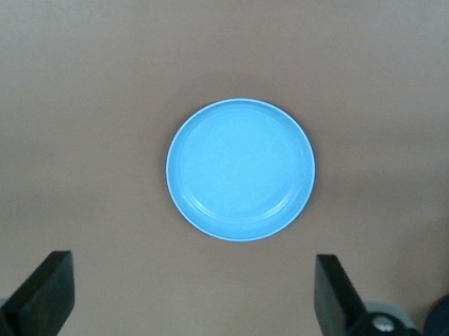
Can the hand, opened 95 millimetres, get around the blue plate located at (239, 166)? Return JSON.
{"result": false}
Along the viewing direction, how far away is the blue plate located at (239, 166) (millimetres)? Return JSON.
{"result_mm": 566}
